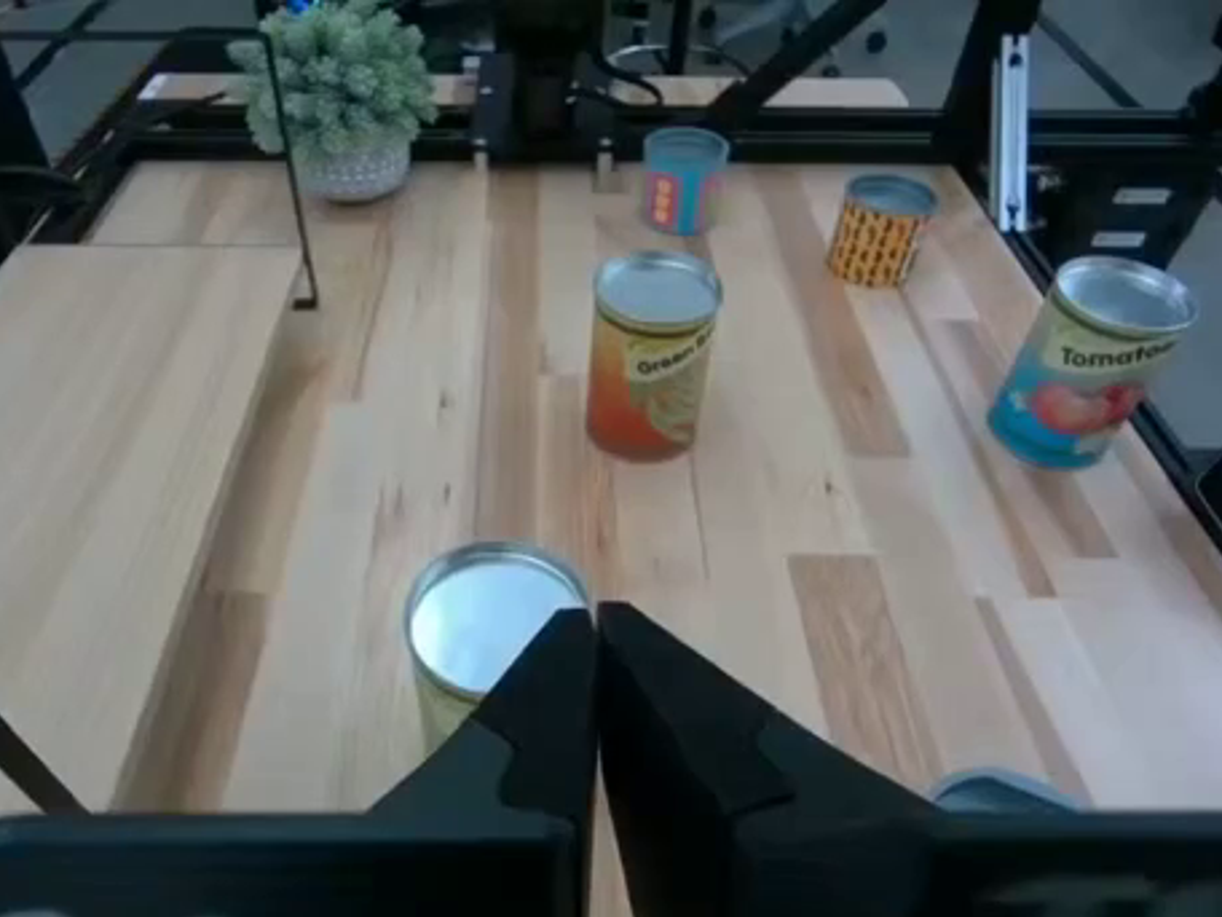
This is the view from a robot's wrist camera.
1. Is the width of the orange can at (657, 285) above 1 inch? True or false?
true
